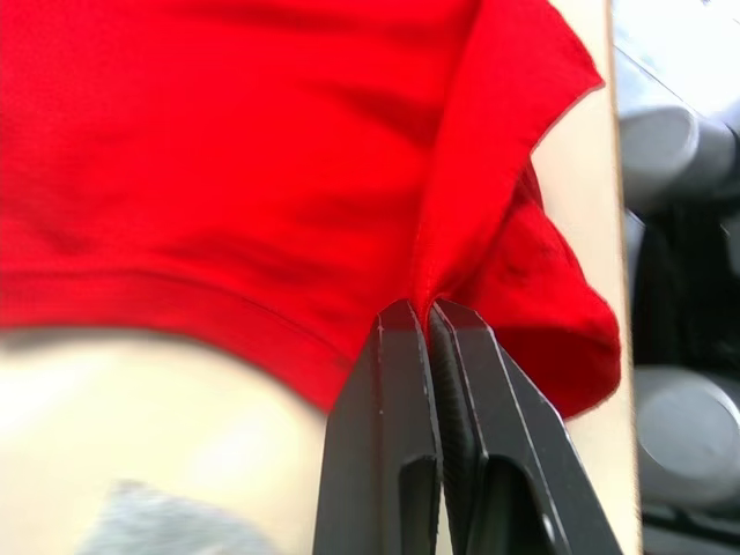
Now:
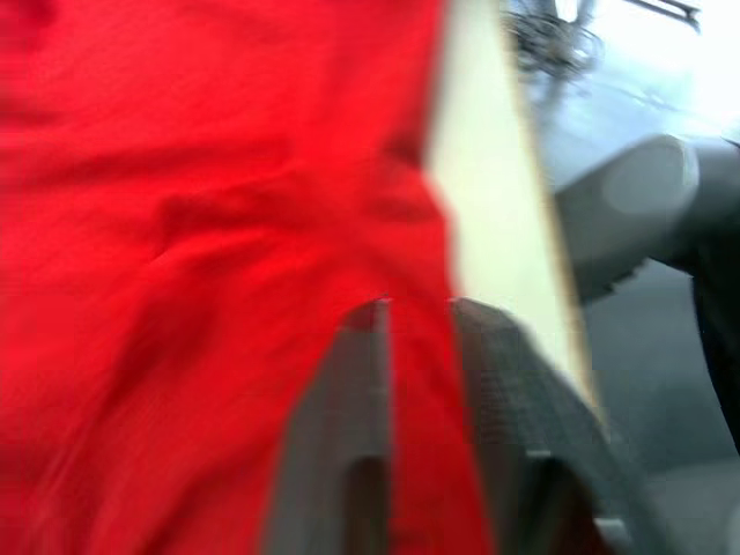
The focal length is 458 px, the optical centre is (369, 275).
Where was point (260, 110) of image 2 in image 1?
out of view
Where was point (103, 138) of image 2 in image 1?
out of view
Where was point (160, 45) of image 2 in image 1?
out of view
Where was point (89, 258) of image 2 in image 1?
[263, 89]
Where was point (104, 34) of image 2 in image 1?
out of view
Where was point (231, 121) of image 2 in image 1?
out of view
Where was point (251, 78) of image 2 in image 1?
out of view
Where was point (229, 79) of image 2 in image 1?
out of view
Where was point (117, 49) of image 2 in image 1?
out of view
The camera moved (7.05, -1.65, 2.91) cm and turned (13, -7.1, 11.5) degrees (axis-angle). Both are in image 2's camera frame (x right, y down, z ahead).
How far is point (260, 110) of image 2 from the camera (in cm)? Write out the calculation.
In image 1: out of view, so can't triangulate
Depth by eye: about 19.4 cm
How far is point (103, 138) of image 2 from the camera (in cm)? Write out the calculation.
In image 1: out of view, so can't triangulate
Depth by eye: about 19.0 cm
